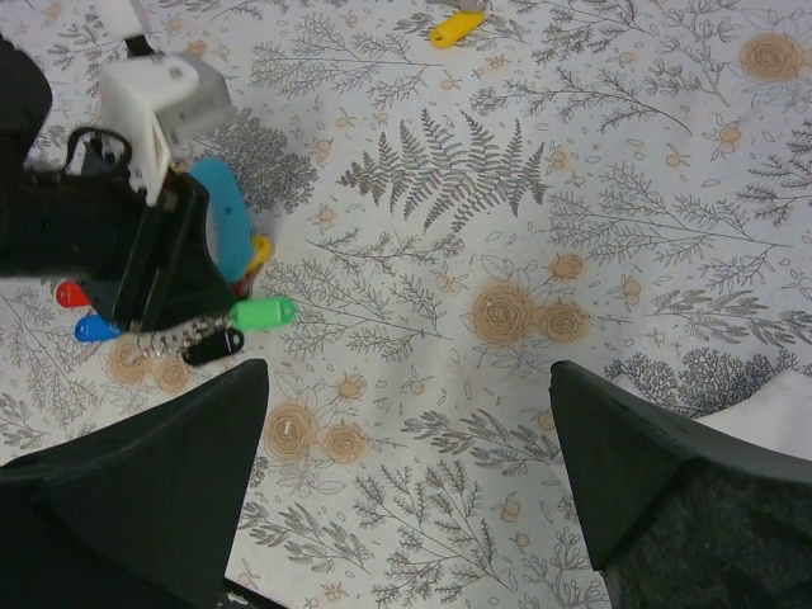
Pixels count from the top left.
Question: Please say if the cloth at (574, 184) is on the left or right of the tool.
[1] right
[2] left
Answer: 1

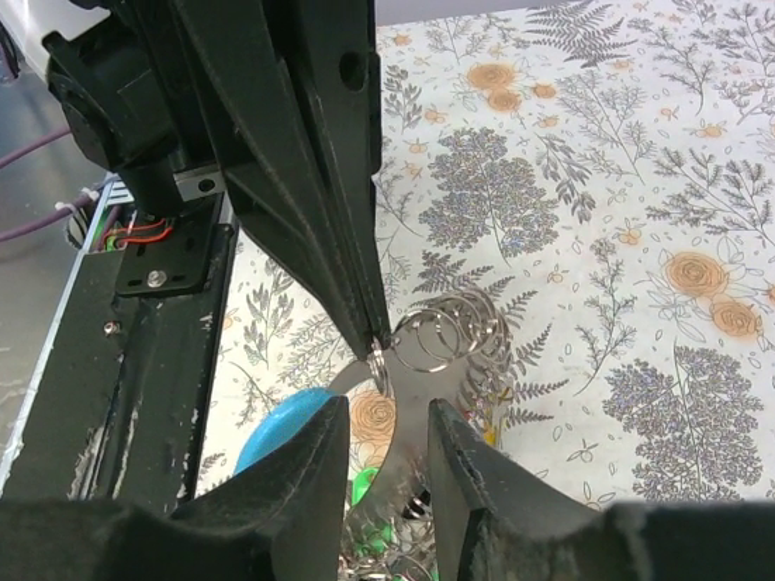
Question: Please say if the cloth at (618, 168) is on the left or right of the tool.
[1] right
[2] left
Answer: 1

